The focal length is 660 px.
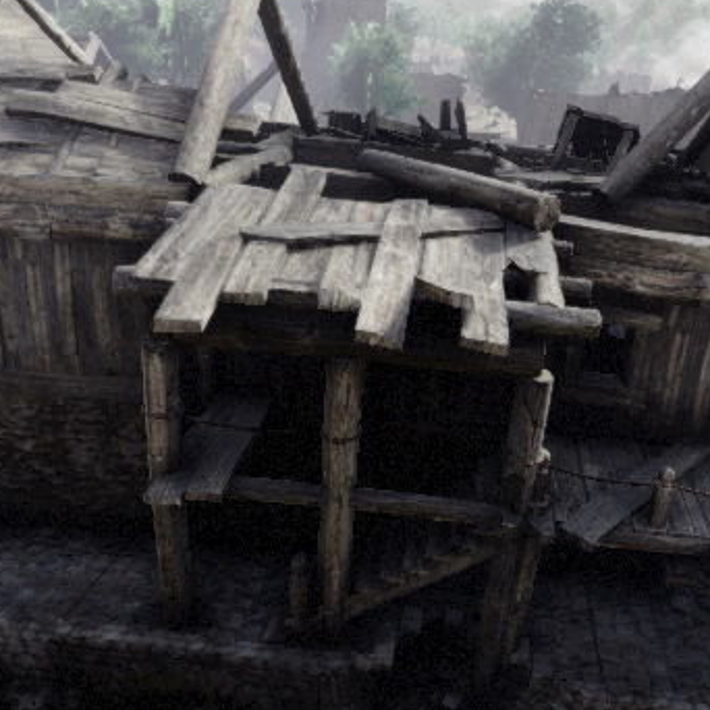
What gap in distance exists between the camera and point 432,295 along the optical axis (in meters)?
6.84

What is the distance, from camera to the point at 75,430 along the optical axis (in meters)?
11.4

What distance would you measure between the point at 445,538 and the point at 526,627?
2309 mm

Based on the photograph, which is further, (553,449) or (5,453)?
(5,453)

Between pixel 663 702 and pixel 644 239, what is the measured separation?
247 inches

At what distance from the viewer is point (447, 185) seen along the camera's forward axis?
10.0m

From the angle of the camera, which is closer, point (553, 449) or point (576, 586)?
point (553, 449)

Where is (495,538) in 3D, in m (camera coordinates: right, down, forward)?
(1.85, 2.41, 8.28)

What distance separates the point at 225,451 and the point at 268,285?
2768 millimetres

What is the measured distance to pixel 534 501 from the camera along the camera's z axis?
8.15 meters

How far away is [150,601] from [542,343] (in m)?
7.22

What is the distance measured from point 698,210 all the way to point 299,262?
7.22 metres

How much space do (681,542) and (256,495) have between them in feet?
18.2

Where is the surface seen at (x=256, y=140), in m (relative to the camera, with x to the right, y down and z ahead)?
(-2.05, -4.52, 15.87)

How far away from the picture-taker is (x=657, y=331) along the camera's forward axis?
368 inches

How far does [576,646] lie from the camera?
9116 mm

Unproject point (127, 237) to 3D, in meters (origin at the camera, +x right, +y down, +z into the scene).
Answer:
(-3.11, -1.53, 10.07)

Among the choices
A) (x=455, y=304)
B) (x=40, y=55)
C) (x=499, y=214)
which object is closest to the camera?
(x=455, y=304)

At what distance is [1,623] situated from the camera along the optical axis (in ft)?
31.8

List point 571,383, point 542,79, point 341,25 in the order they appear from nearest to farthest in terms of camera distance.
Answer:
point 571,383, point 341,25, point 542,79

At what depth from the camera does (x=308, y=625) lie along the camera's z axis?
9172 millimetres

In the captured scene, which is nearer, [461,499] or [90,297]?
[461,499]

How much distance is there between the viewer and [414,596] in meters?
10.3
